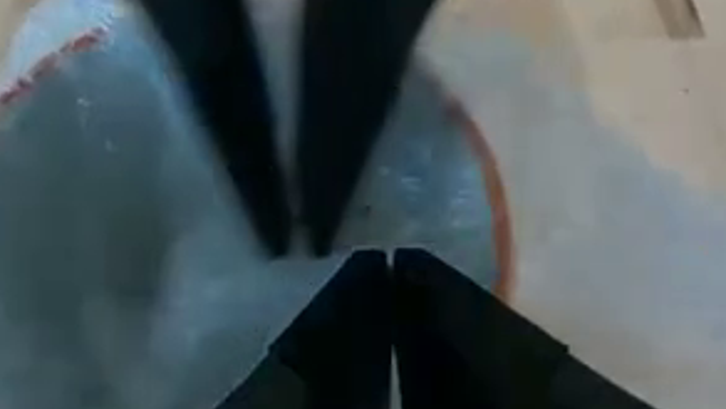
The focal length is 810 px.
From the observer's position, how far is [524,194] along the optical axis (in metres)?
0.242

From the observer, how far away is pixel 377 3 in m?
0.107

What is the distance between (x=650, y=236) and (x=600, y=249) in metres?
0.016

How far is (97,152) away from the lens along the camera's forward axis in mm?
144

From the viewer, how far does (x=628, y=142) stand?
9.97 inches

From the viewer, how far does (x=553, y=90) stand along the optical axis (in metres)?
0.262

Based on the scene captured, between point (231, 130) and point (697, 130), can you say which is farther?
point (697, 130)

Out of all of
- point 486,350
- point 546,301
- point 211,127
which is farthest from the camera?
point 546,301

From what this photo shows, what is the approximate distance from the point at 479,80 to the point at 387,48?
0.153m

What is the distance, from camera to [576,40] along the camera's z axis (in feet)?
0.891

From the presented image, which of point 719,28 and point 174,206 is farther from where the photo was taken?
point 719,28

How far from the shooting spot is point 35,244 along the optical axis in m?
0.137

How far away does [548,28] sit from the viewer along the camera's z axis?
27.4cm

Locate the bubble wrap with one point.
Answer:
(239, 308)

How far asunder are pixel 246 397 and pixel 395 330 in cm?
3.2

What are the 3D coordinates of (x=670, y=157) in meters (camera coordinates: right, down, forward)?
(0.094, -0.015, 0.251)

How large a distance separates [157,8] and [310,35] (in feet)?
0.072

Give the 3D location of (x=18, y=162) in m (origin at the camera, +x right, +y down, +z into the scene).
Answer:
(-0.060, -0.007, 0.136)
